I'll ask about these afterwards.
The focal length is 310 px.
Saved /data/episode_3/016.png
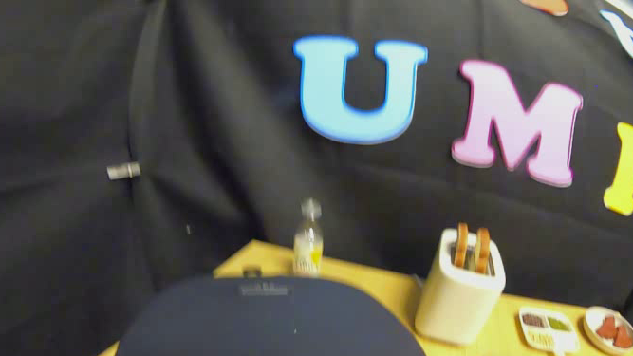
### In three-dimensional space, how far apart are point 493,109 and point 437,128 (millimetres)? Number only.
169

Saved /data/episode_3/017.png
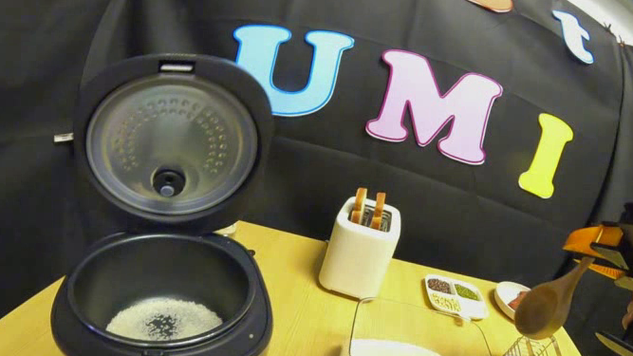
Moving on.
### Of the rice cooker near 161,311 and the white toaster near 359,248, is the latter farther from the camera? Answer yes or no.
Yes.

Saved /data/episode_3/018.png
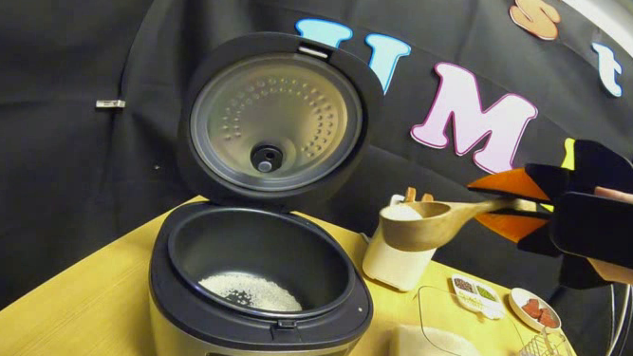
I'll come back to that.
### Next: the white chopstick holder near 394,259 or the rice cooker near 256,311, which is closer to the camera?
rice cooker

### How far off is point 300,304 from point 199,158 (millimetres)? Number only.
257

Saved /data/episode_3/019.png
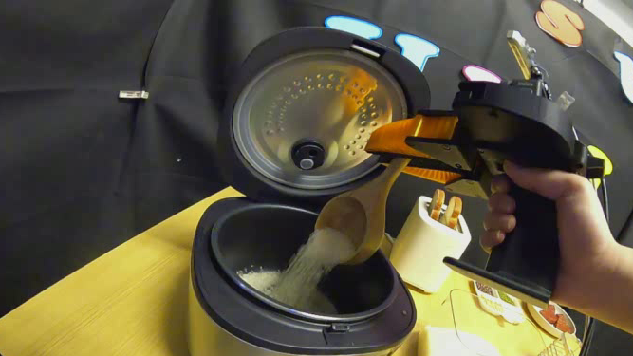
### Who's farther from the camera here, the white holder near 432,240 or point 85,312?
white holder near 432,240

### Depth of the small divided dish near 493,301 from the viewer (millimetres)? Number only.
605

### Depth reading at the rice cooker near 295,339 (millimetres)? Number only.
189

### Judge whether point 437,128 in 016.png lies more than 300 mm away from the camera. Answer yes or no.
Yes.

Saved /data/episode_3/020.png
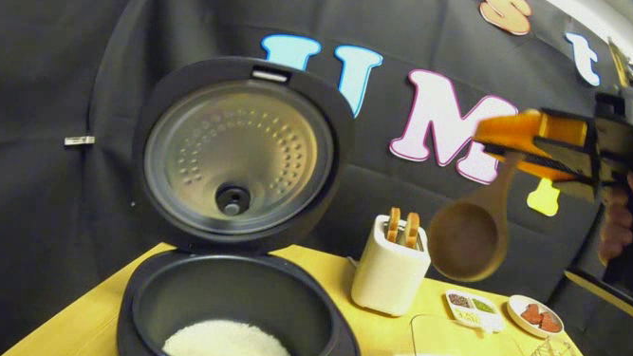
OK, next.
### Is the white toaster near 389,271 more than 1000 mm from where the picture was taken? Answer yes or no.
No.

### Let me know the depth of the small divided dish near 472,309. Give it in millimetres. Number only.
612

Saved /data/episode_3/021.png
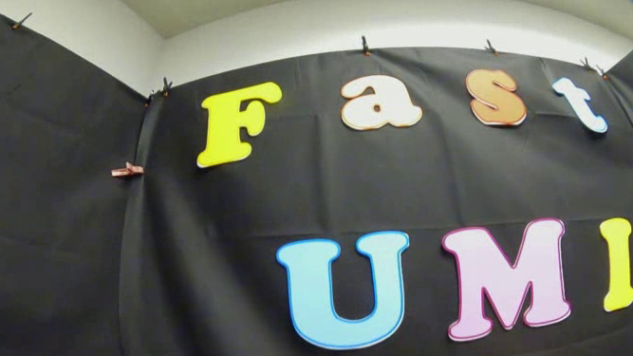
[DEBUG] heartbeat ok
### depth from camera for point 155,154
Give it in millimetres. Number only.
962

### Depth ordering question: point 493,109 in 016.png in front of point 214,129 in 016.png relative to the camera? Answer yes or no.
Yes.

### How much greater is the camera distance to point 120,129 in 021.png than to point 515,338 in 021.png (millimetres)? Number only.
362

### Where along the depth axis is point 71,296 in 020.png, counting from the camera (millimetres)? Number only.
677

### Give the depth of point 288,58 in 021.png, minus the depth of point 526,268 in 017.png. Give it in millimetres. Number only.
205

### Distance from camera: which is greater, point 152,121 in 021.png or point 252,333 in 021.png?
point 152,121 in 021.png

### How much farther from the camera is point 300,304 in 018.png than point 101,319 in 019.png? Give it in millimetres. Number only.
120

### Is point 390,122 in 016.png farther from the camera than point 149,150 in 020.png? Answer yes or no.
Yes.

